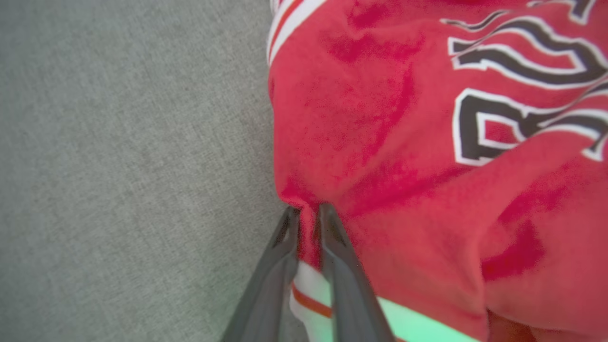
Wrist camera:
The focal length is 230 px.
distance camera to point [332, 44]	9.6 centimeters.
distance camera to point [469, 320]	8.8 centimeters.
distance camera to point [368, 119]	9.8 centimeters.
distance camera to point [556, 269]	7.9 centimeters.
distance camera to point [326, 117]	9.8 centimeters.
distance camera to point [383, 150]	9.6 centimeters.
